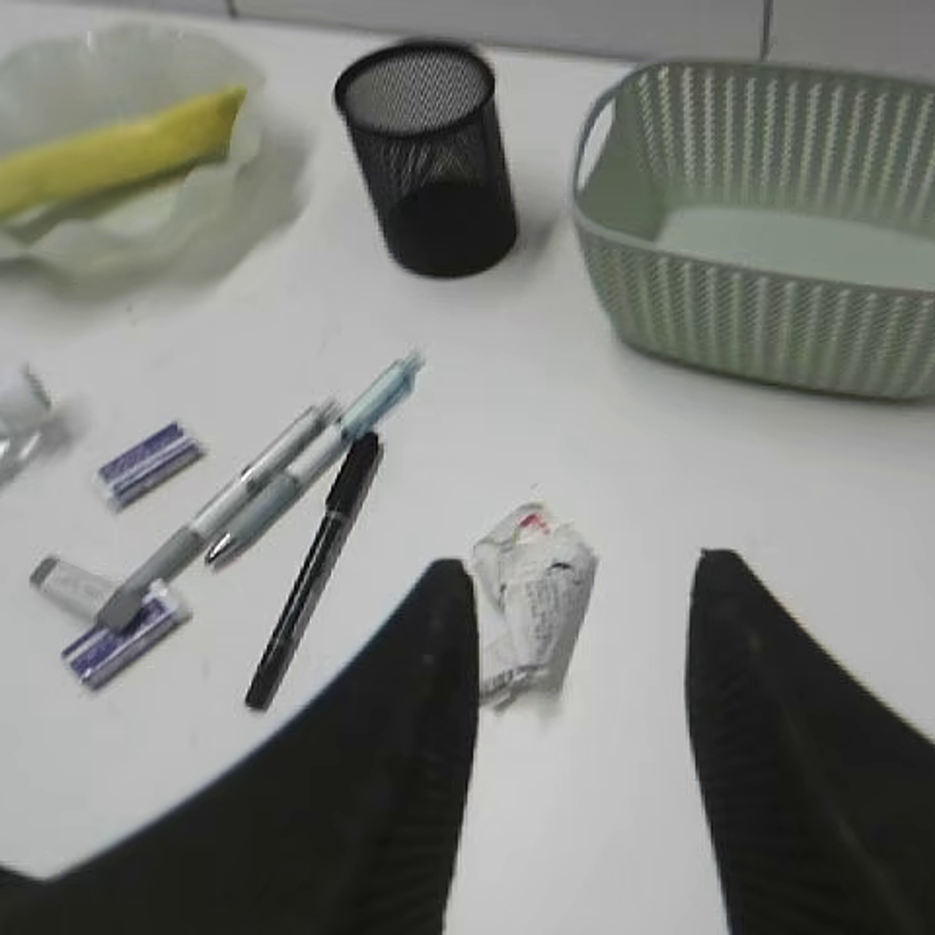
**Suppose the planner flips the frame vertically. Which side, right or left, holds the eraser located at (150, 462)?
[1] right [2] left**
[2] left

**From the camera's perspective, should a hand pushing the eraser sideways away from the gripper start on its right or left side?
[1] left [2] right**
[2] right

